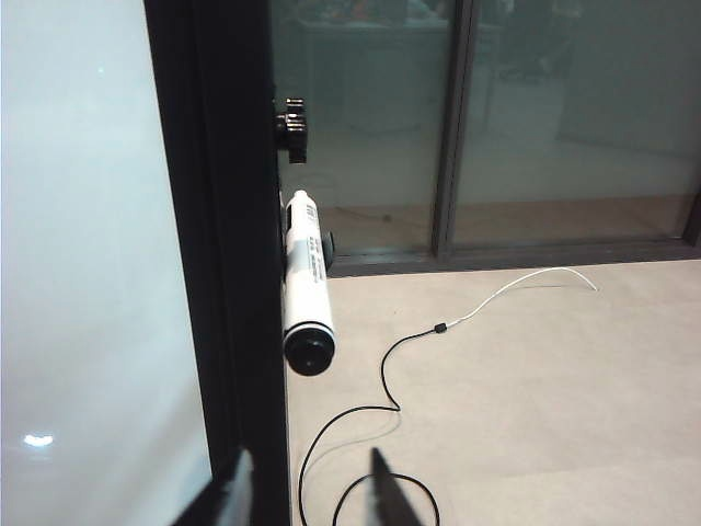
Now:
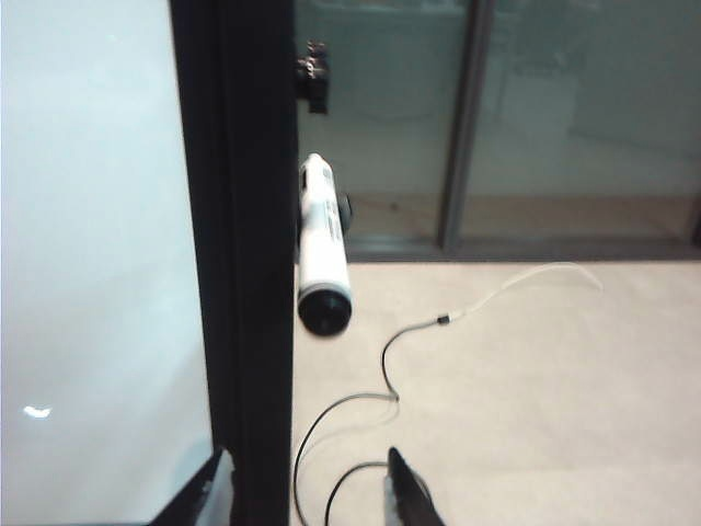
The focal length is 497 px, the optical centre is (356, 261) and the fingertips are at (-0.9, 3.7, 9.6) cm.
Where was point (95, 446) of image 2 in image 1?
[98, 472]
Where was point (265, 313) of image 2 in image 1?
[256, 346]
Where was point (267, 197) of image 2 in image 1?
[253, 242]
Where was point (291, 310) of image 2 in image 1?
[280, 343]
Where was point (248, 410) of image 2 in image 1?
[244, 437]
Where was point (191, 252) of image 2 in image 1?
[182, 288]
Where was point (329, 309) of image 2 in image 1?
[312, 348]
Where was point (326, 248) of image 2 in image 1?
[309, 289]
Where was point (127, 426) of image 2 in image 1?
[128, 452]
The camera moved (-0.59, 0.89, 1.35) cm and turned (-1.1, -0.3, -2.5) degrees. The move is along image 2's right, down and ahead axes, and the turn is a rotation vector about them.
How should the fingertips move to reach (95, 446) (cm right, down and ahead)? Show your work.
Match in image 1: (98, 472)
Lens distortion: small
Corrected for the turn = (98, 472) rotated by (1.1, 0.3, 2.5) degrees = (95, 449)
Parallax in y = 449 − 446 = 3 px, too small to triangulate
Estimated depth ≈ 23.4 cm
Right of the camera = (x − centre x) × depth ÷ focal length = (95 − 356) × 23.4 ÷ 497 = -12.3 cm
Down from the camera = (y − centre y) × depth ÷ focal length = (446 − 261) × 23.4 ÷ 497 = 8.7 cm
Offset = (right, down, depth) − fingertips = (-12.3, 8.7, 23.4) − (-0.9, 3.7, 9.6) = (-11.4, 5.0, 13.8) cm
Would closing now pinch that exact spot? no
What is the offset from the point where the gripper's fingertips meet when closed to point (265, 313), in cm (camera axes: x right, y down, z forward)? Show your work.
Match in image 1: (256, 346)
Lens distortion: small
Corrected for the turn = (256, 346) rotated by (1.1, 0.3, 2.5) degrees = (256, 332)
Parallax in y = 332 − 313 = 19 px
Pixels from centre = 332 − 261 = 71 px
Depth = (focal length × move down − pixels from centre × move ahead) ÷ parallax = (497 × 0.89 − 71 × 1.35) ÷ 19 = (442.33 − 95.85) ÷ 19 = 346.48 ÷ 19 = 18.2 cm
Right of the camera = (x − centre x) × depth ÷ focal length = (265 − 356) × 18.2 ÷ 497 = -3.3 cm
Down from the camera = (y − centre y) × depth ÷ focal length = (313 − 261) × 18.2 ÷ 497 = 1.9 cm
Offset = (right, down, depth) − fingertips = (-3.3, 1.9, 18.2) − (-0.9, 3.7, 9.6) = (-2.4, -1.8, 8.6) cm
Would closing now pinch that exact spot? no
